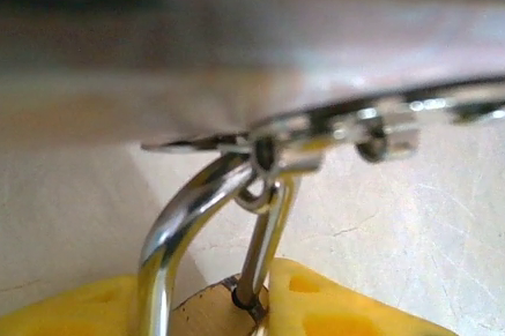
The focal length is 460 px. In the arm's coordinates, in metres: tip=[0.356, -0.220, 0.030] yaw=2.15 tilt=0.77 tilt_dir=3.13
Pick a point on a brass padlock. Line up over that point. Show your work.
Brass padlock: pixel (194, 325)
Spot straight below the gripper: (193, 294)
Offset right in the image ≈ -0.005 m
Offset up in the image ≈ -0.003 m
Image right, in the arm's axes = (cos(yaw), sin(yaw)) = (cos(2.15), sin(2.15)) = (-0.547, 0.837)
Image up, in the arm's axes = (-sin(yaw), cos(yaw)) = (-0.837, -0.547)
Move = offset right × image right + offset up × image up = -0.005 × (-0.547, 0.837) + (-0.003) × (-0.837, -0.547) = (0.005, -0.003) m
New position = tip + move = (0.356, -0.220) + (0.005, -0.003) = (0.361, -0.223) m
Distance to move = √(0.005² + (-0.003)²) = 0.006 m
Lined up to begin with (within 0.02 m)? 0.006 < 0.02, so yes
